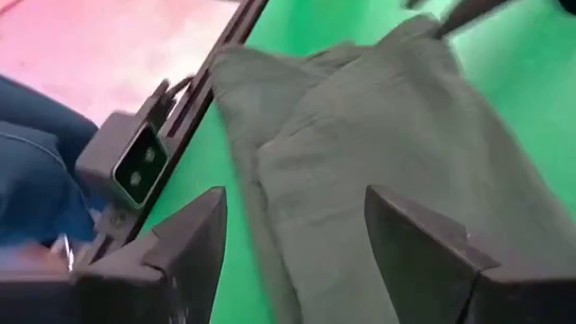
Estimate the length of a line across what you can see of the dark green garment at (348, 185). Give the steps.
True span ≈ 20.3 cm
Edges: (248, 214), (515, 139)
Apparent span = √((515 − 248)² + (214 − 139)²) = 277 px
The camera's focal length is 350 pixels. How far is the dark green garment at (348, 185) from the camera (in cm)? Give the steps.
Distance from the camera = focal length × true span / apparent span = 350 × 20.3 / 277 = 25.6 cm
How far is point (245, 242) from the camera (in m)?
0.222
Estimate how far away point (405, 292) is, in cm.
8.3
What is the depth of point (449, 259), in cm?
6.7
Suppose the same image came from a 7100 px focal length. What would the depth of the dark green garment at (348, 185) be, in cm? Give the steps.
Distance from the camera = focal length × true span / apparent span = 7100 × 20.3 / 277 = 520.3 cm
